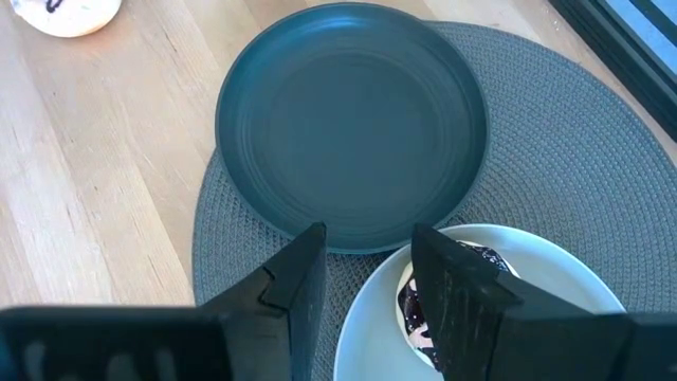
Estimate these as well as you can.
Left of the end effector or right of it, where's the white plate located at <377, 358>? right
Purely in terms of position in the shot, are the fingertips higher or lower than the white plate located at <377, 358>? higher
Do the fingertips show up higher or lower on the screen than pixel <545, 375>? higher
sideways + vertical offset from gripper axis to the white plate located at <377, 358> right by 1.6cm, down by 12.4cm
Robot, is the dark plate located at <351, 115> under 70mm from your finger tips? no
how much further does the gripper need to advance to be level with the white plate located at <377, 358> 7.4cm
